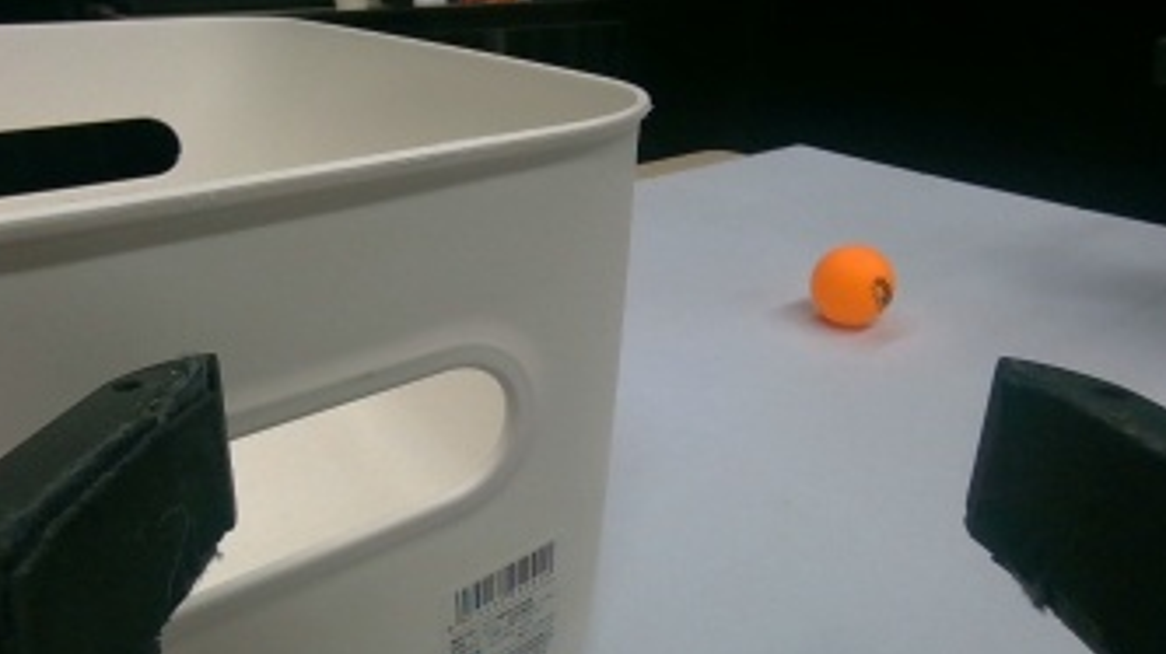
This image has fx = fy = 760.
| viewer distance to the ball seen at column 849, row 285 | 15 inches |
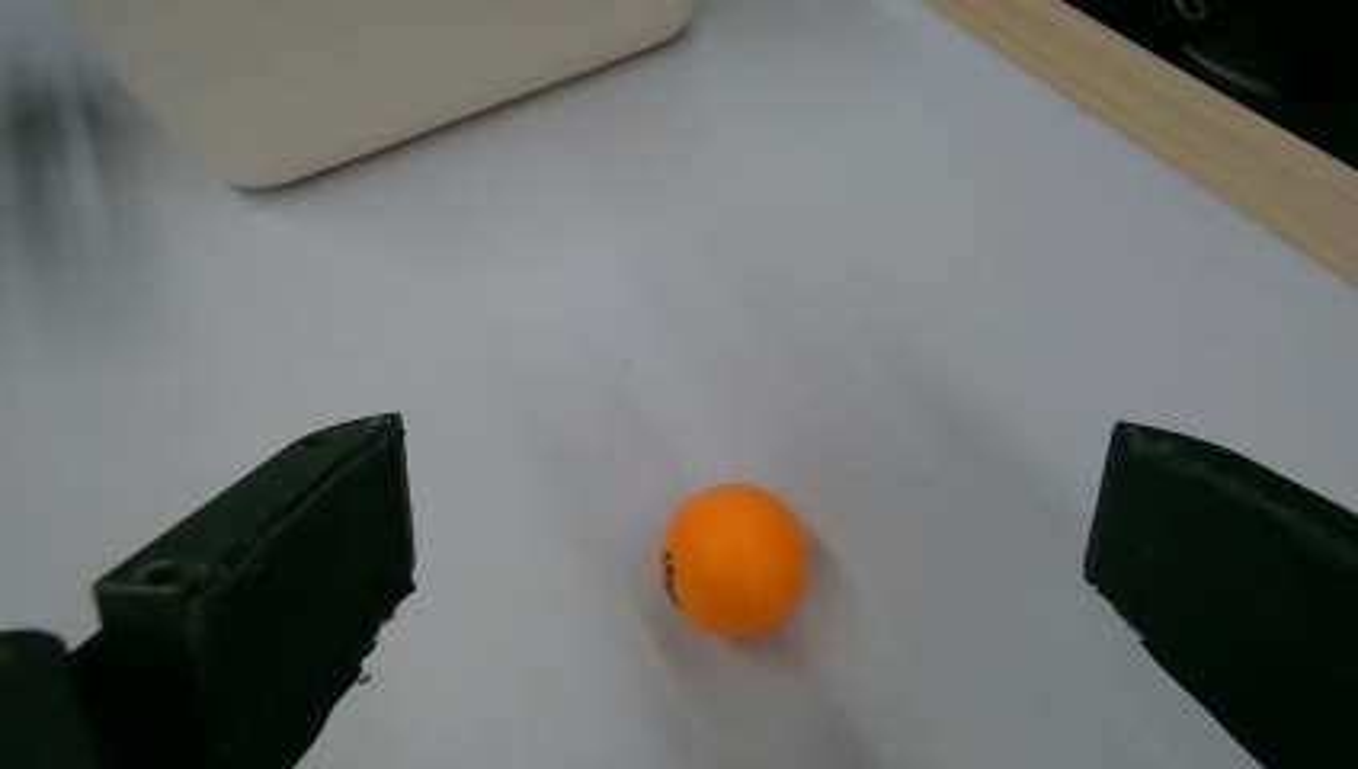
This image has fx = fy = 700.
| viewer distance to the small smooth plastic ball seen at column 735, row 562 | 7 inches |
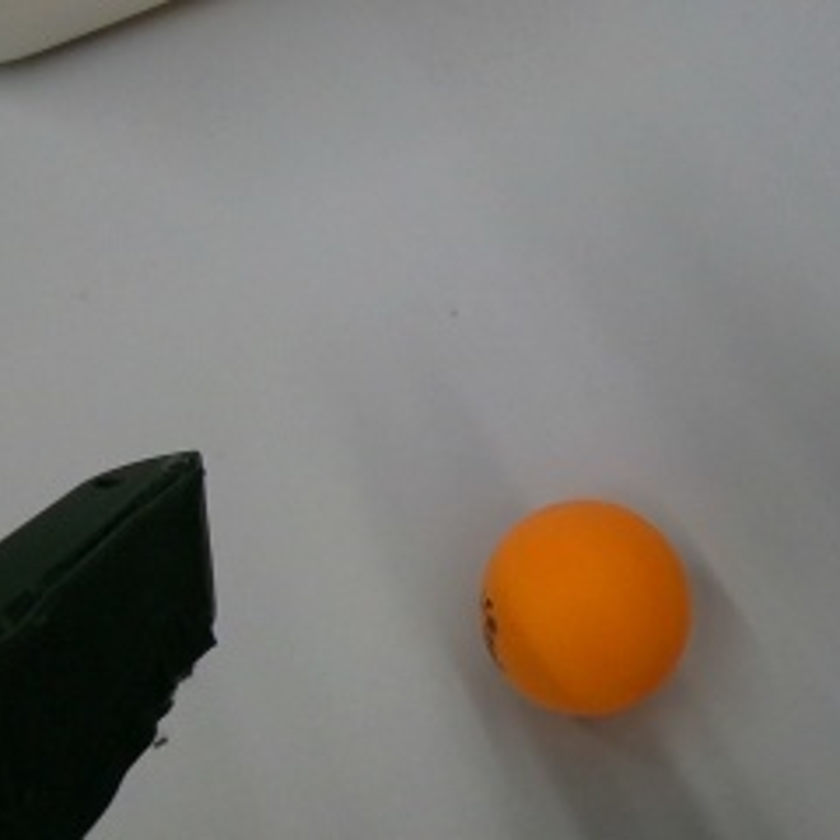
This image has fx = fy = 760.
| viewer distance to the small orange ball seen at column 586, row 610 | 5 inches |
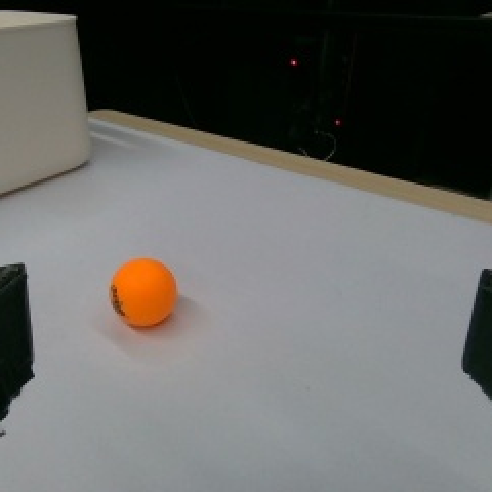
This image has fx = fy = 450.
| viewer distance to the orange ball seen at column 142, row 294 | 10 inches |
